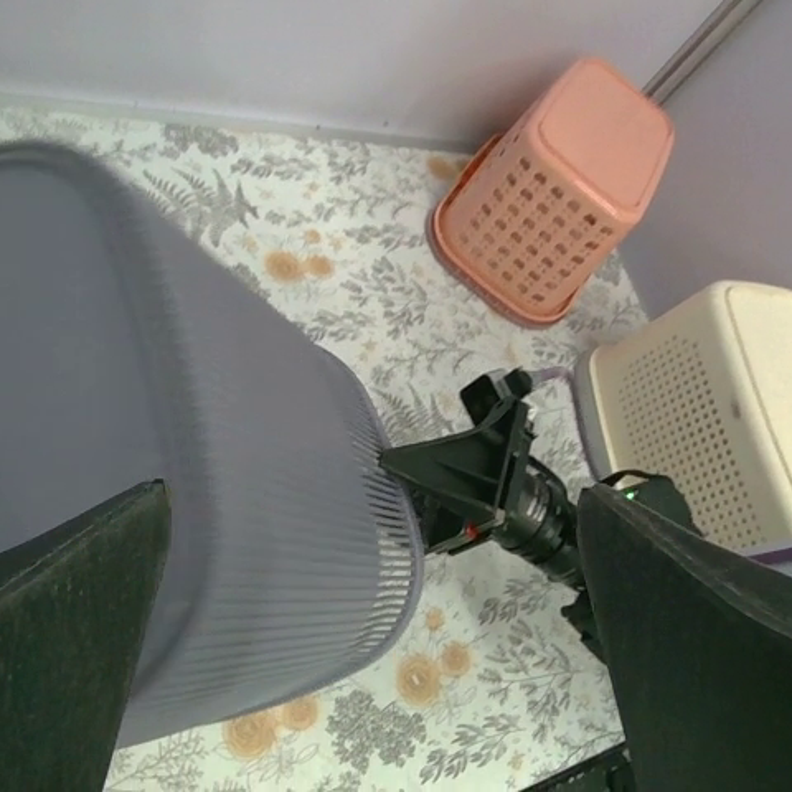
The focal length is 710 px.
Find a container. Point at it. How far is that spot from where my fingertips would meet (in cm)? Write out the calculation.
Where the fingertips would meet: pixel (375, 493), depth ~ 14.9 cm
Container: pixel (535, 215), depth ~ 74.5 cm
Forward = object depth - fingertip depth = 74.5 - 14.9 = 59.6 cm
Right of the fingertips ~ 15.9 cm
Down from the fingertips ~ -21.7 cm
Distance = sqrt(forward**2 + right**2 + down**2) = sqrt(59.6**2 + 15.9**2 + (-21.7)**2) = 65.4 cm
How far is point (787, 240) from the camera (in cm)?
85.1
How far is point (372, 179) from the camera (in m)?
0.830
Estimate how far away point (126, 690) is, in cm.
12.5
